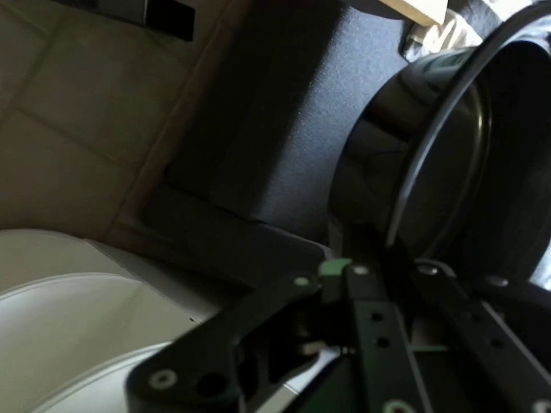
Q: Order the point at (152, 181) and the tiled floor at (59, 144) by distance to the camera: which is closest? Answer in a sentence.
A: The tiled floor at (59, 144) is the nearer one.
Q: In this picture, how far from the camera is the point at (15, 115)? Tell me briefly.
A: Around 33.9 inches.
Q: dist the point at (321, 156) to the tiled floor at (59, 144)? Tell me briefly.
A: 22.3 inches
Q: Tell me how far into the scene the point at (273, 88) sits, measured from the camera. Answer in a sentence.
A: I'd say 33.3 inches.
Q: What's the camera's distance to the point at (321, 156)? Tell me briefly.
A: Roughly 33.6 inches.
